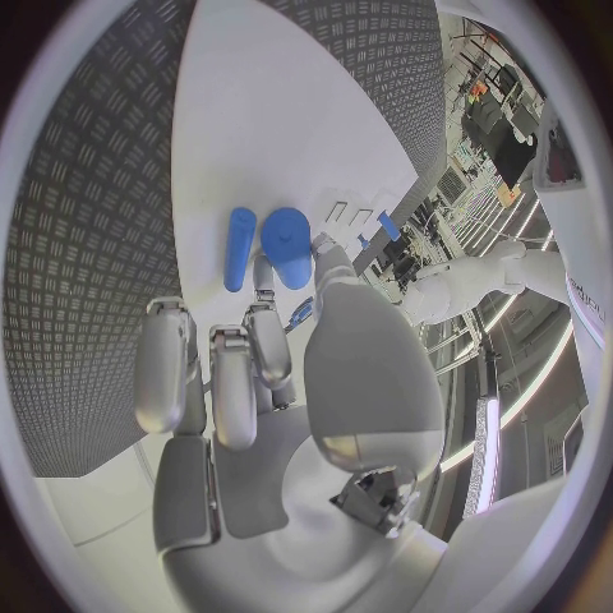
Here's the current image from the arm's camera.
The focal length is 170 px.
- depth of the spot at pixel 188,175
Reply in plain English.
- Looks like 5.5 cm.
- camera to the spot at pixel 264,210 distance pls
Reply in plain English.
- Looks like 10.2 cm.
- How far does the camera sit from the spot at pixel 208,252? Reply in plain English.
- 9.4 cm from the camera.
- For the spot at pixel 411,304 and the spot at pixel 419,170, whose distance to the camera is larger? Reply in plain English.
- Farther: the spot at pixel 411,304
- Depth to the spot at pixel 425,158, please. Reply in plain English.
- It's roughly 21.9 cm from the lens.
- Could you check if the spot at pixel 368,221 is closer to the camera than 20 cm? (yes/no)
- no
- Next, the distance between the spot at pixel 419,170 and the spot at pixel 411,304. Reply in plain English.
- It comes to 23.1 cm.
